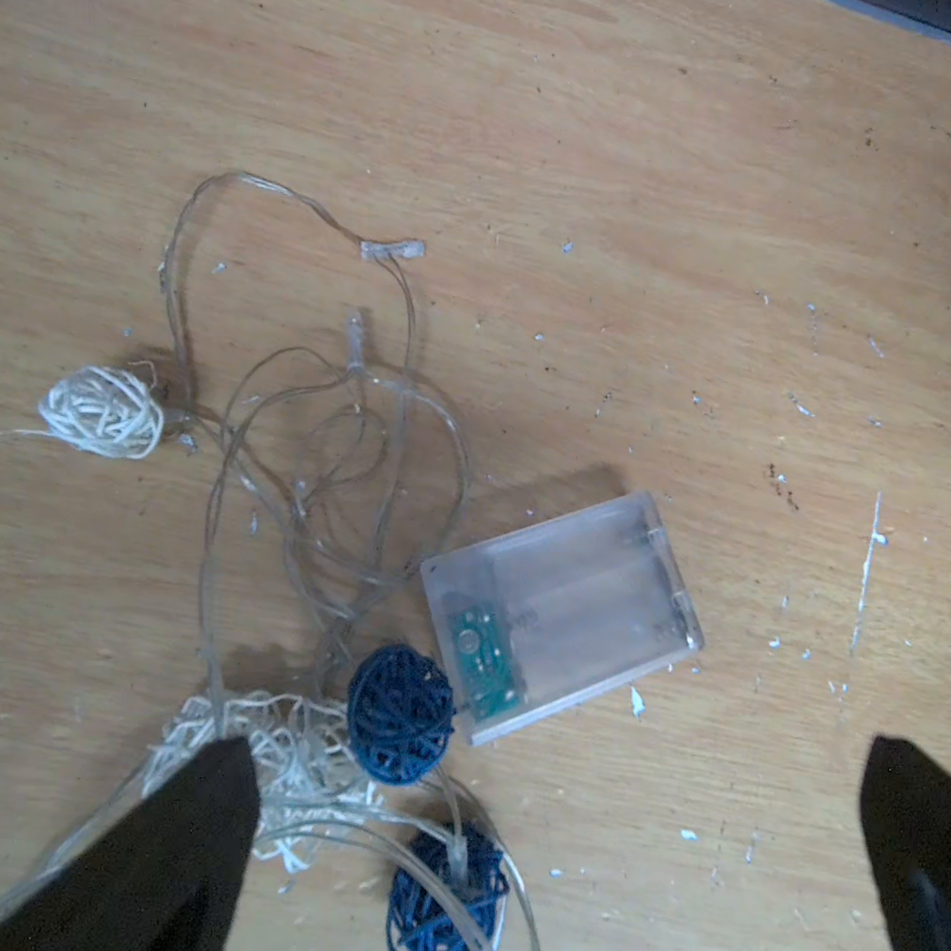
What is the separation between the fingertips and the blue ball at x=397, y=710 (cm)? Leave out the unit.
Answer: 8.2
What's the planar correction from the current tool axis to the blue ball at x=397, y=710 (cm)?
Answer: 3.8 to the left and 5.2 down
